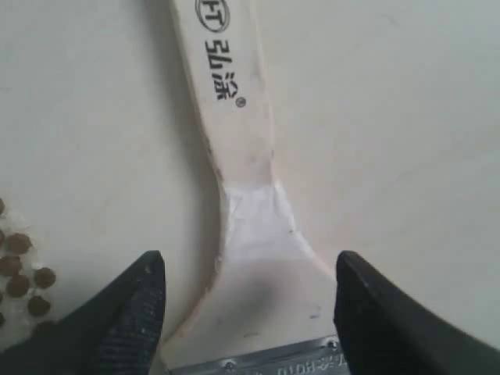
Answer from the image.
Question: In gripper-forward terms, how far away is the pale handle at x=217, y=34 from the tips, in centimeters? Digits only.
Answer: 2.8

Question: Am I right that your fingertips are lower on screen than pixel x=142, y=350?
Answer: no

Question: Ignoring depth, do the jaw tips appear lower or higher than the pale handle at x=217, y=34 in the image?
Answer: lower

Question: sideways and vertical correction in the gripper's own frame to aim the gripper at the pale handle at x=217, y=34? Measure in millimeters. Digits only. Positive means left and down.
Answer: [+11, -72]

